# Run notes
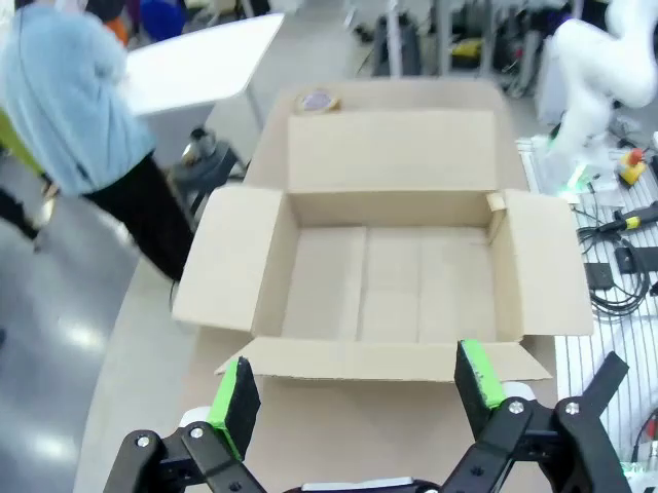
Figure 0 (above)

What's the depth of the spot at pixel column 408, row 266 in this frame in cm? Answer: 61.4 centimetres
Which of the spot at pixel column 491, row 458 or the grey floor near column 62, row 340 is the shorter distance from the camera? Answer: The spot at pixel column 491, row 458
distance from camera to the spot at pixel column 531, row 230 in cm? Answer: 49.4 centimetres
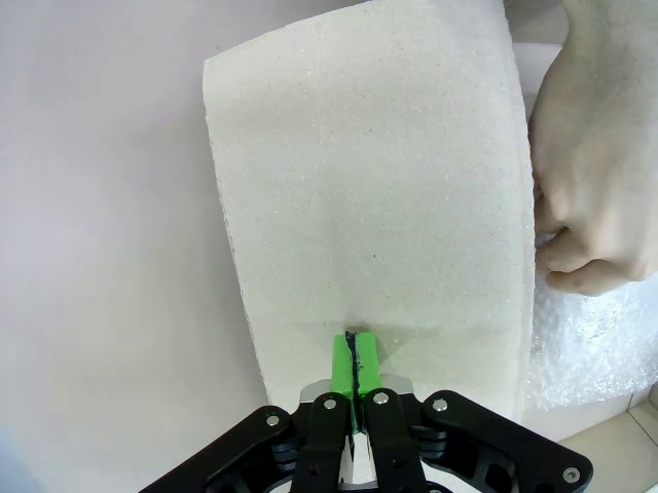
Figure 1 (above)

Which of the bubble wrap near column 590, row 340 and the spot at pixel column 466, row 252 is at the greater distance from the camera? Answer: The bubble wrap near column 590, row 340
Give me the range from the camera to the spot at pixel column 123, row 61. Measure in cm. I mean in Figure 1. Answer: 18.8 centimetres
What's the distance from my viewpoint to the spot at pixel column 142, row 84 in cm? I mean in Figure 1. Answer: 19.3 centimetres
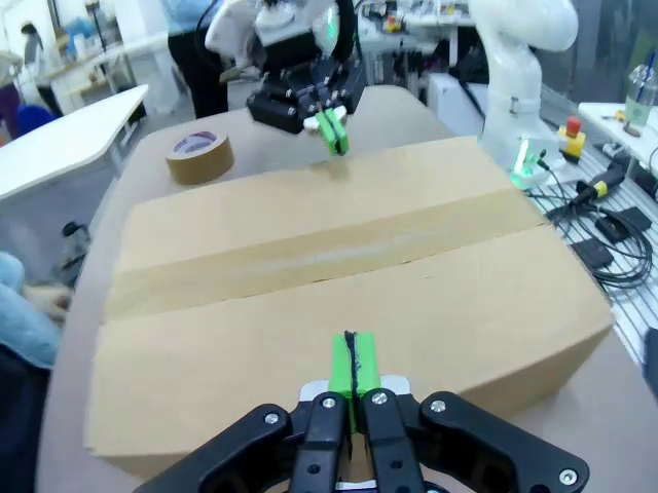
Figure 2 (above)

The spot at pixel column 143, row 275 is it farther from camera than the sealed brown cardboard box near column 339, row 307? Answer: Yes
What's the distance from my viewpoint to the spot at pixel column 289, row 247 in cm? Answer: 27.4 centimetres
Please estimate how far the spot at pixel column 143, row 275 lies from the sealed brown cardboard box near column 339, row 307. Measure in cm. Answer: 15.8 centimetres
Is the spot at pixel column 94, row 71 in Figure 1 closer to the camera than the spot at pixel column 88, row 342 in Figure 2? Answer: Yes
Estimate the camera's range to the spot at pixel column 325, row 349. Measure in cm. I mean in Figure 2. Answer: 21.1 centimetres
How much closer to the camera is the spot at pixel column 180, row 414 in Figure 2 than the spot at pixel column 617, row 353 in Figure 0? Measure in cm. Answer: 39.2 centimetres
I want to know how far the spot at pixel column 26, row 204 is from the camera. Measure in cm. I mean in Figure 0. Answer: 245.3 centimetres
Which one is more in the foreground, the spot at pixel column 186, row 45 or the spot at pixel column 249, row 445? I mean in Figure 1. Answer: The spot at pixel column 249, row 445
